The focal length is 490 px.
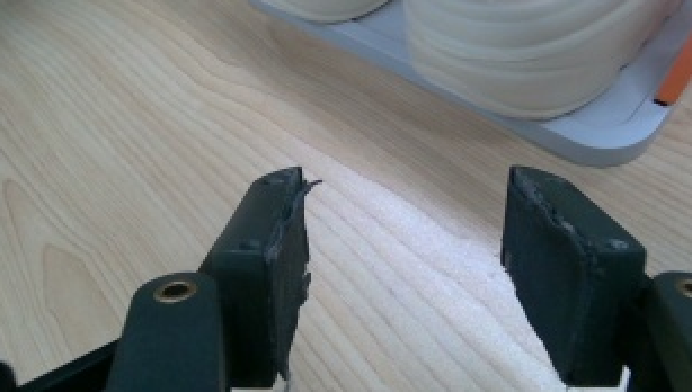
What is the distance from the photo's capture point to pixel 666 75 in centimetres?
18.2

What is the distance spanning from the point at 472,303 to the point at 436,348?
0.066 ft

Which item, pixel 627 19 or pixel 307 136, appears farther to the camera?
pixel 307 136

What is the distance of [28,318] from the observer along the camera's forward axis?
0.728 feet

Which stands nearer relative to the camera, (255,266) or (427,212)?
(255,266)

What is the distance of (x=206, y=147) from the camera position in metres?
0.24

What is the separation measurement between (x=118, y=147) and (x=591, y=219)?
9.56 inches

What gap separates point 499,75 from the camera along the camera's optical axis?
16.6 cm

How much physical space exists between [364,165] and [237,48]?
0.373 ft

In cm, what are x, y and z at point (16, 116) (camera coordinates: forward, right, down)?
(29.5, -19.5, -4.8)

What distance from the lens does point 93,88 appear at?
0.948 feet

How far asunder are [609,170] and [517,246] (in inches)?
4.40

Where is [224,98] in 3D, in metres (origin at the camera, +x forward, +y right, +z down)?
(0.256, -0.063, -0.051)

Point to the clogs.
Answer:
(519, 1)

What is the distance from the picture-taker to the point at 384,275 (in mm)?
187

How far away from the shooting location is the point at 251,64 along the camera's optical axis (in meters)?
0.26

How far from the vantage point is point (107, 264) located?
0.22 meters

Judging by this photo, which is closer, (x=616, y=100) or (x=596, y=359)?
(x=596, y=359)
